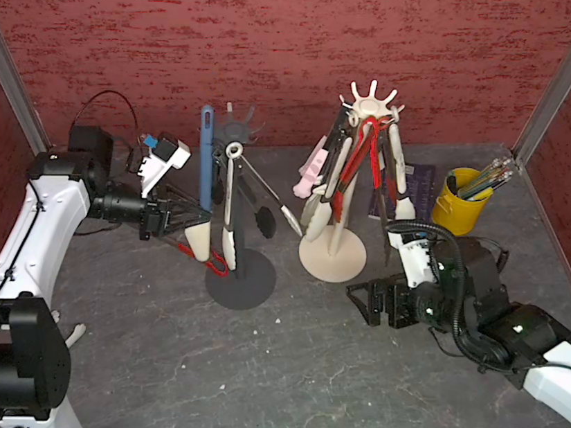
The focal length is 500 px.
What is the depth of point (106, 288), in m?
0.996
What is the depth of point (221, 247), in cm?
80.9
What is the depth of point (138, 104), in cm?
116.3
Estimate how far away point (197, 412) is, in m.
0.846
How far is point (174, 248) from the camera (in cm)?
104.8
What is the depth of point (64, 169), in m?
0.611
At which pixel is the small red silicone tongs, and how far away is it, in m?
(373, 123), 0.704 m
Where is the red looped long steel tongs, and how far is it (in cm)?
(378, 126), 71.8 cm
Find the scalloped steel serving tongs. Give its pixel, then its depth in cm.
(318, 208), 82.2 cm
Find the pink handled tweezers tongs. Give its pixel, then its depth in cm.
(310, 174), 80.0 cm
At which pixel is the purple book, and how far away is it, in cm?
(421, 182), 116.0 cm
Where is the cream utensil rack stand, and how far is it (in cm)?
(332, 255), 103.8 cm
